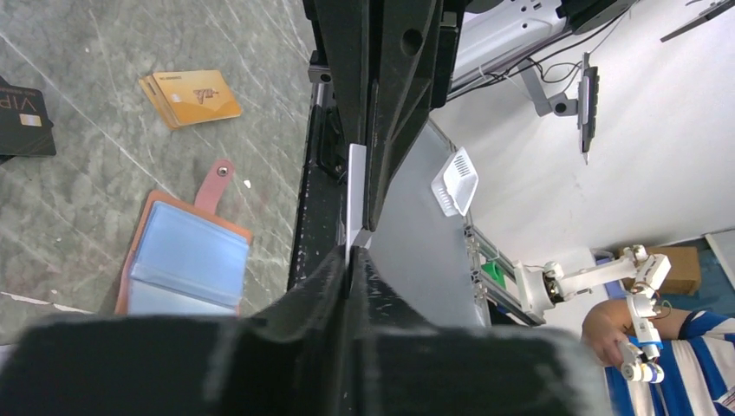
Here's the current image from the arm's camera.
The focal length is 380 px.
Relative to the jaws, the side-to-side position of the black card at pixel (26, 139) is 9 in left.
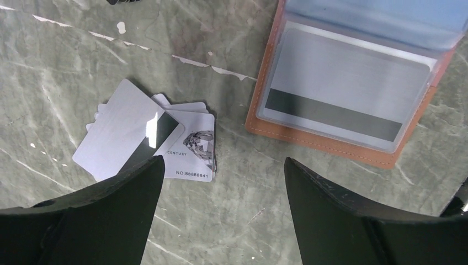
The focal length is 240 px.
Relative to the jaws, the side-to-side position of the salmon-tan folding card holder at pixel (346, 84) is 3 in right.
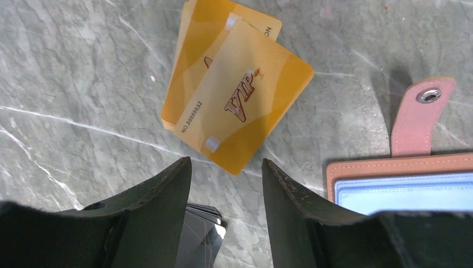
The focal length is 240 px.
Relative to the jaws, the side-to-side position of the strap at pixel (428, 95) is 4 in right.
